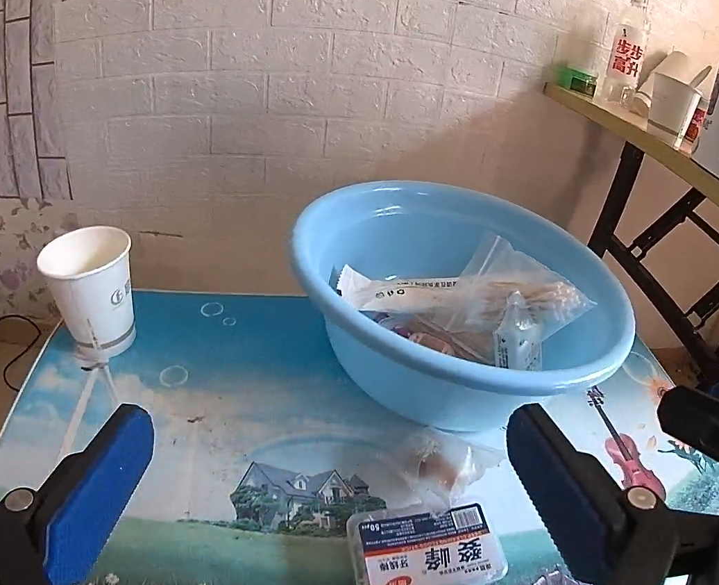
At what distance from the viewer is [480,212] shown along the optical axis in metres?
0.393

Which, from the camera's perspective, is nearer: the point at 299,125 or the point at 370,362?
the point at 370,362

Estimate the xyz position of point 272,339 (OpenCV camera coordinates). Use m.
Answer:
(-0.070, 0.038, 0.336)

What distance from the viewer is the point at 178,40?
1.849ft

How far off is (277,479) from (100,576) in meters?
0.123

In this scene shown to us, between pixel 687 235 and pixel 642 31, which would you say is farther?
pixel 687 235

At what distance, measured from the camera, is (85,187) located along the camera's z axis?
2.273ft

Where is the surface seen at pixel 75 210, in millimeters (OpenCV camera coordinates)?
(-574, -165, 719)

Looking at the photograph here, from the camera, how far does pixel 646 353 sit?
1.279 feet

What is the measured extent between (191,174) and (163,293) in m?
0.429

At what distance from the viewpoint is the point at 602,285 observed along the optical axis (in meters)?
0.307

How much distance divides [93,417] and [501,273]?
0.304 m

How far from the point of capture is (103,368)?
28.0 centimetres

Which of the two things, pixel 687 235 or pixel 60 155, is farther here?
pixel 687 235

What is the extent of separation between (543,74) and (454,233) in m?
0.488

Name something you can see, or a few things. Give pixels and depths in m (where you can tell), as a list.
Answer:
- white paper cup (92,286): 0.247 m
- crumpled clear wrapper (438,467)
- small clear plastic box (427,557)
- light blue basin (351,340)
- bottle (627,48): 0.537 m
- folding side table (678,160): 0.381 m

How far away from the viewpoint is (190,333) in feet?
1.070

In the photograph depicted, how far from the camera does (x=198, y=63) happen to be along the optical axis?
593mm
